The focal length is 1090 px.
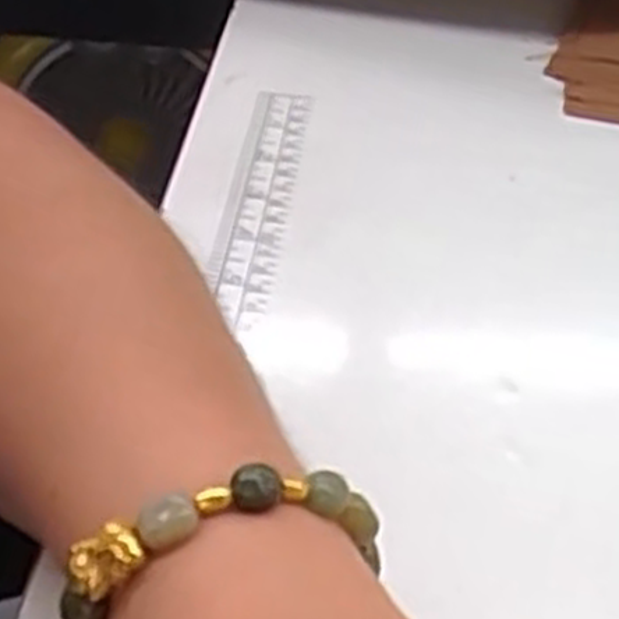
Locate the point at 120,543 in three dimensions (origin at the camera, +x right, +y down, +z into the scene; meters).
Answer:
(-0.036, 0.045, 0.219)

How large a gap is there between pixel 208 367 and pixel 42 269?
0.167ft

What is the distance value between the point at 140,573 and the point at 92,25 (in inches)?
19.90

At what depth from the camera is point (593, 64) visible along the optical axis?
1.604 feet

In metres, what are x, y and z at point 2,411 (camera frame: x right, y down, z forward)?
(-0.070, 0.023, 0.264)

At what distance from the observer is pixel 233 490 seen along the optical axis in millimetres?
228

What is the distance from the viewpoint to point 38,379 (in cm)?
26.2

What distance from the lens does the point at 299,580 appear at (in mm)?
221

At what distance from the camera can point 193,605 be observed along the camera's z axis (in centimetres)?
21.4

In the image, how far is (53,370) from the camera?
262mm

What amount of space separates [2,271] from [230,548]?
10.0cm

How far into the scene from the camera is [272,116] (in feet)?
1.513

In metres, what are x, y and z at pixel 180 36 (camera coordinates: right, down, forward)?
(-0.077, -0.165, 0.662)

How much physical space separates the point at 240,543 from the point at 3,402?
0.074 m

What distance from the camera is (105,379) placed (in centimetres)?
25.6

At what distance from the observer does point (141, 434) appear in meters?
0.249
